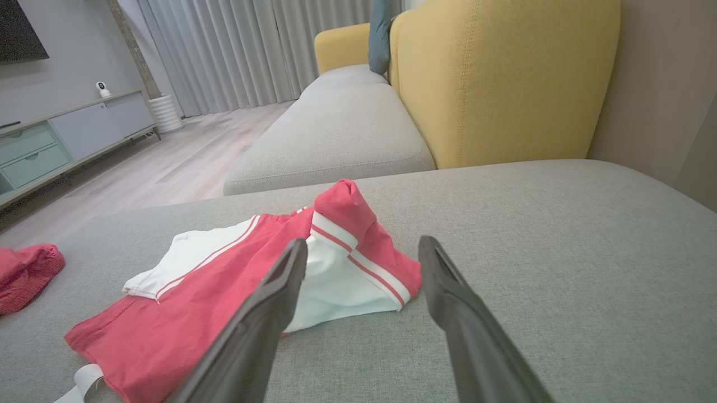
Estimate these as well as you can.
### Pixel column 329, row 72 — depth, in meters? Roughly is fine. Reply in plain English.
Measured from the camera, pixel column 329, row 72 is 2.34 meters away.

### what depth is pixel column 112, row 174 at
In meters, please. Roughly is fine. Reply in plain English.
The distance from the camera to pixel column 112, row 174 is 2.07 meters.

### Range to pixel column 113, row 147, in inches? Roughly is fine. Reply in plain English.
Pixel column 113, row 147 sits 90 inches from the camera.

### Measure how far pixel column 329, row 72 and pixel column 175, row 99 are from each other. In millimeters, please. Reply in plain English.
Going straight from pixel column 329, row 72 to pixel column 175, row 99 covers 2621 millimeters.

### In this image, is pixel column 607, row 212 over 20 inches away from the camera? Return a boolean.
False

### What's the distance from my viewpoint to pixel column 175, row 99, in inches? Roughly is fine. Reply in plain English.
From where the picture was taken, pixel column 175, row 99 is about 144 inches away.

